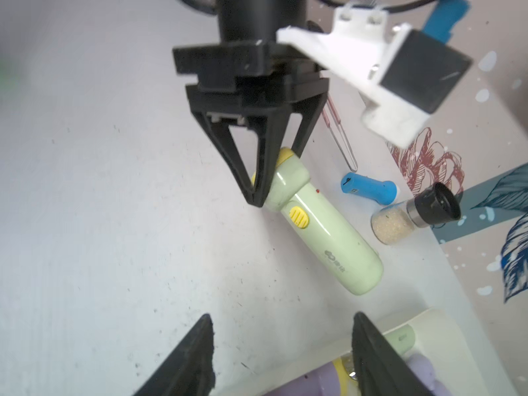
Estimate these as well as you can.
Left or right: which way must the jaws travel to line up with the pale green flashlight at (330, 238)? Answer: right
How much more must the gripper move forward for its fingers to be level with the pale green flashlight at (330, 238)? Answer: ~7.4 centimeters
